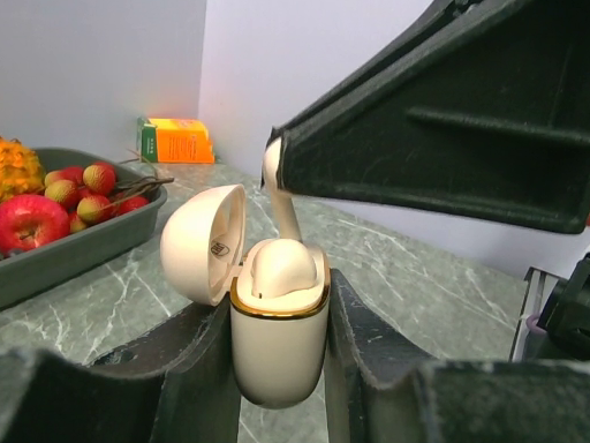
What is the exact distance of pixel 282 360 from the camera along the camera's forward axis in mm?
95

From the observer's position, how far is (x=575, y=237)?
0.660m

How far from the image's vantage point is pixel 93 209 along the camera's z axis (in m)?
0.542

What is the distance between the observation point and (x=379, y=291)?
586 millimetres

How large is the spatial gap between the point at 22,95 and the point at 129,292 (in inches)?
15.67

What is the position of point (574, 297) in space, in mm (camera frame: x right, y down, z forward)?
(245, 66, 386)

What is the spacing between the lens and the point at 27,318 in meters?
0.442

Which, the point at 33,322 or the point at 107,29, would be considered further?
the point at 107,29

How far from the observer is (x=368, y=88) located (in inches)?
4.38

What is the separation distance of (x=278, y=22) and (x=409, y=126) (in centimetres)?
77.5

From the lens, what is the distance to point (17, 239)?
0.483 metres

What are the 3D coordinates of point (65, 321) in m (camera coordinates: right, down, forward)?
(-0.227, 0.099, 0.448)

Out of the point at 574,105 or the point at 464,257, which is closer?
the point at 574,105

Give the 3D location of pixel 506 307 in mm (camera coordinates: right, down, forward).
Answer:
(284, 115, 596)

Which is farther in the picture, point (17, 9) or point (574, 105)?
point (17, 9)

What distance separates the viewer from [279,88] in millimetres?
849

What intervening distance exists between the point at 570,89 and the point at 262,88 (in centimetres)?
79.9

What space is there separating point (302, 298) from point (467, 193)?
54mm

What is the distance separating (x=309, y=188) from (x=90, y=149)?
2.635 ft

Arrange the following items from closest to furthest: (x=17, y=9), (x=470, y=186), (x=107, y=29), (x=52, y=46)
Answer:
(x=470, y=186)
(x=17, y=9)
(x=52, y=46)
(x=107, y=29)

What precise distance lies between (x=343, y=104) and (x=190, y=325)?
64mm

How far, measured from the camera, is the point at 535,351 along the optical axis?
45.6 centimetres

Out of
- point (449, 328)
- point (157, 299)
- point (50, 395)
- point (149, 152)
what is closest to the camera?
point (50, 395)
